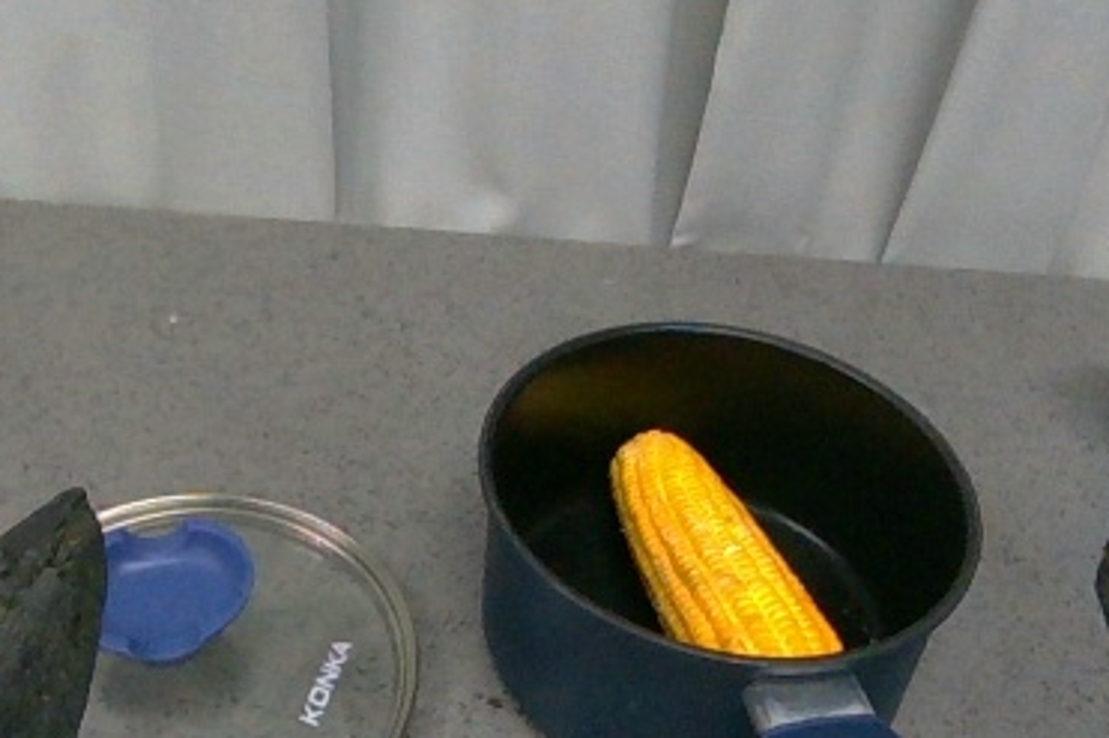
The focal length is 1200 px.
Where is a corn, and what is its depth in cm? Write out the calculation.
Pixel: (727, 596)
Edge pixels: (655, 603), (761, 526)
Span in pixels = √((761 - 655)² + (603 - 526)²) = 131 px
Real span ≈ 4.7 cm
Distance from the camera = focal length · real span / span in pixels = 1200 · 4.7 / 131 = 43.1 cm
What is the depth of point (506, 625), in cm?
41.5
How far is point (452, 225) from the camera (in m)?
0.718
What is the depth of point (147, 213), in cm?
70.8
